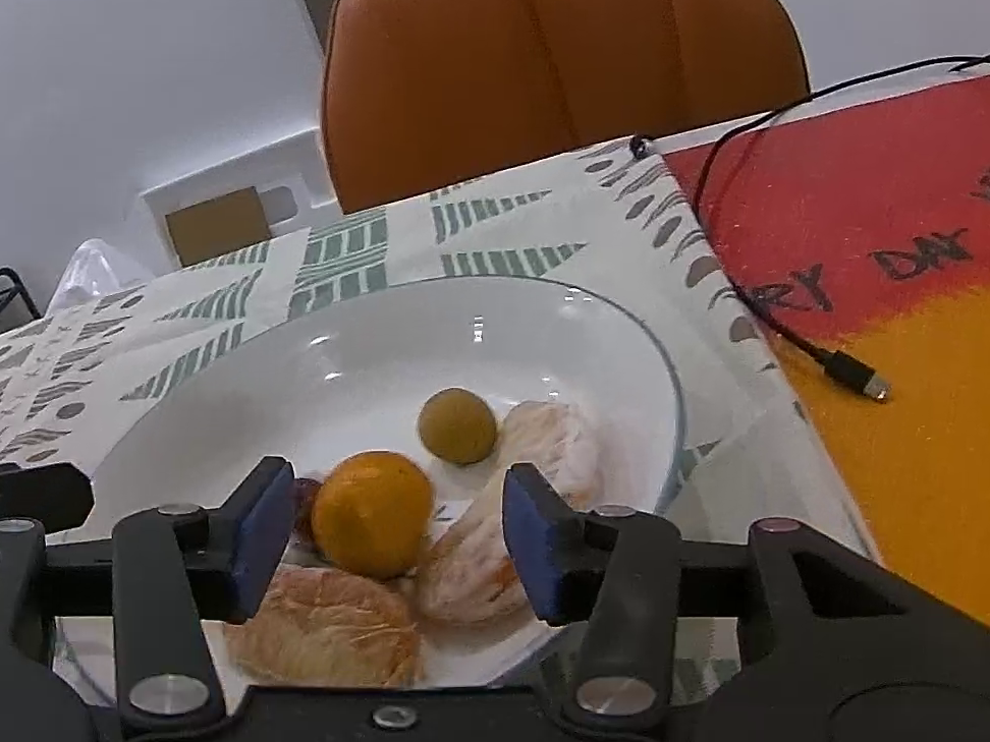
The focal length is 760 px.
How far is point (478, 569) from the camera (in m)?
0.192
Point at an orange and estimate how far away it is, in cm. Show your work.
Pixel: (370, 515)
Opposite edges: (353, 572), (390, 451)
Size in the image = √((390 - 353)² + (572 - 451)²) = 127 px
Physical size ≈ 3.6 cm
Distance from the camera = focal length × physical size / size in the image = 760 × 3.6 / 127 = 21.5 cm
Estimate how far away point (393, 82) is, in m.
0.695
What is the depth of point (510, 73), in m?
0.727
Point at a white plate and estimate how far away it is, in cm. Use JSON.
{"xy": [335, 383], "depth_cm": 30.7}
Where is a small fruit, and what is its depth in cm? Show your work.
Pixel: (454, 423)
Opposite edges: (423, 409), (494, 444)
Size in the image = √((494 - 423)² + (444 - 409)²) = 79 px
Physical size ≈ 2.7 cm
Distance from the camera = focal length × physical size / size in the image = 760 × 2.7 / 79 = 26.0 cm
